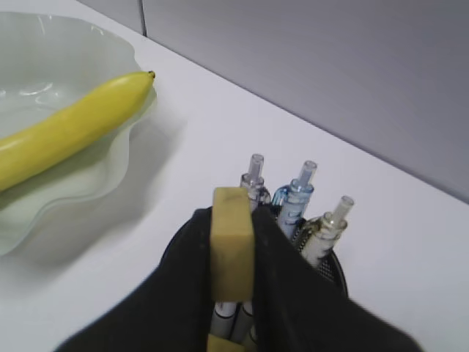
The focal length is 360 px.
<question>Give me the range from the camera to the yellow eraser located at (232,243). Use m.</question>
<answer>approx. 0.096 m</answer>
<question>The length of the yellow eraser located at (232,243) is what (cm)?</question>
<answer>approx. 3.8 cm</answer>
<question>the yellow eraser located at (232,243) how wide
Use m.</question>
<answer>approx. 0.012 m</answer>
